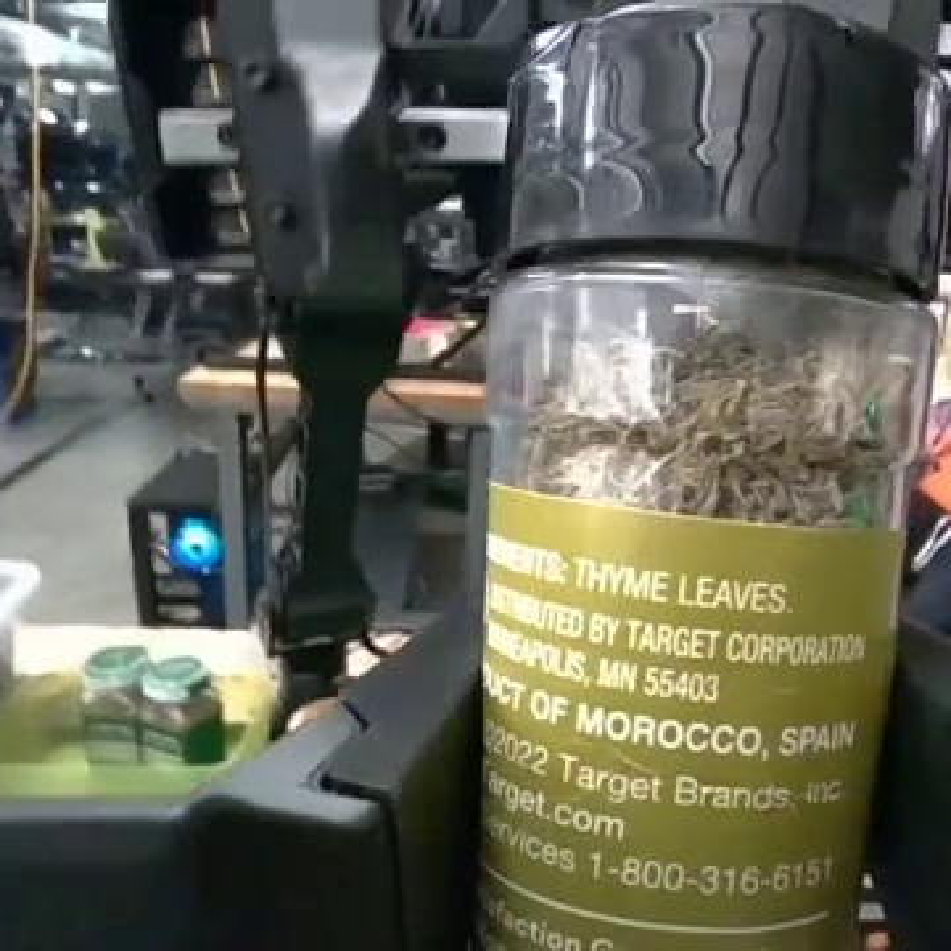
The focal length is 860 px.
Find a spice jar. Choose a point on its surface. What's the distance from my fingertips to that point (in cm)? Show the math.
Where the fingertips would meet: at (658, 634), depth ~ 11.0 cm
Spice jar: at (180, 698), depth ~ 60.9 cm
Ahead = object depth - fingertip depth = 60.9 - 11.0 = 49.9 cm
Right of the fingertips ~ -29.5 cm
Down from the fingertips ~ 13.4 cm
Total distance = sqrt(ahead**2 + right**2 + down**2) = sqrt(49.9**2 + (-29.5)**2 + 13.4**2) = 59.5 cm
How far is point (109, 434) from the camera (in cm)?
436.5
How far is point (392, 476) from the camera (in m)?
3.303
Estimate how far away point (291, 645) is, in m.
0.693
